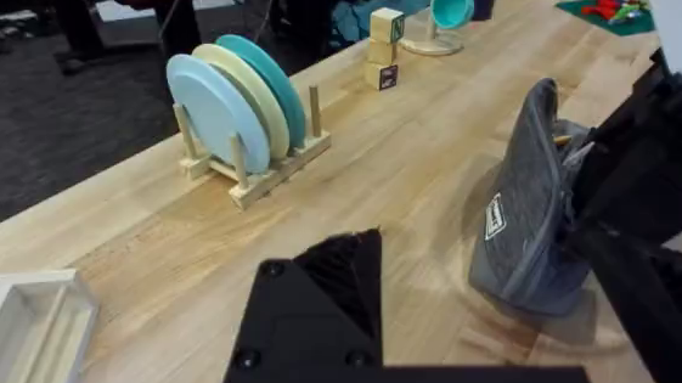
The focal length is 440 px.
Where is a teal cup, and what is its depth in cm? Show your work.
Pixel: (450, 15)
Opposite edges: (430, 9), (473, 9)
Span in the image = 473 - 430 = 43 px
Physical span ≈ 6.3 cm
Depth = focal length * physical span / span in the image = 440 * 6.3 / 43 = 64.5 cm
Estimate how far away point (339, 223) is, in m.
0.39
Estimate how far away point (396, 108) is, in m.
0.54
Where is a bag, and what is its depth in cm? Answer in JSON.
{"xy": [528, 274], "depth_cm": 29.9}
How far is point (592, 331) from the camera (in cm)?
32.0
